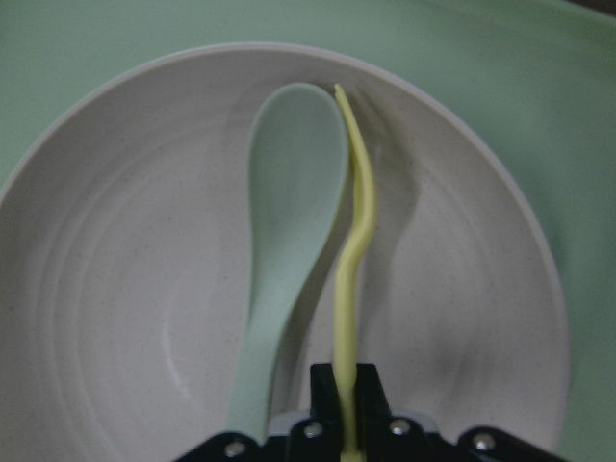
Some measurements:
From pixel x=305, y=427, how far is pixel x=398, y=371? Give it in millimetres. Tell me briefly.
Measured in 3D, the distance from pixel x=305, y=427 to pixel x=398, y=371 is 60 millimeters.
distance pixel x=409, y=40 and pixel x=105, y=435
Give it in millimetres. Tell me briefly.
Going straight from pixel x=409, y=40 to pixel x=105, y=435 covers 190 millimeters.
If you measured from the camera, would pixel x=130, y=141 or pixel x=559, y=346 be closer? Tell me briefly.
From the camera's viewpoint, the closer of pixel x=130, y=141 and pixel x=559, y=346 is pixel x=559, y=346.
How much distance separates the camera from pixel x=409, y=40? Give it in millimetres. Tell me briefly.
Pixel x=409, y=40 has a depth from the camera of 169 millimeters.
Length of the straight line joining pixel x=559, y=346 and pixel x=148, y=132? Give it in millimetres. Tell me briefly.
As the crow flies, pixel x=559, y=346 to pixel x=148, y=132 is 153 millimeters.
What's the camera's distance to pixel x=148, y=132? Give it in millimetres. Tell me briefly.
Along the camera's viewing axis, pixel x=148, y=132 is 162 millimeters out.
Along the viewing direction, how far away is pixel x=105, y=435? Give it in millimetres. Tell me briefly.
Pixel x=105, y=435 sits 170 millimeters from the camera.
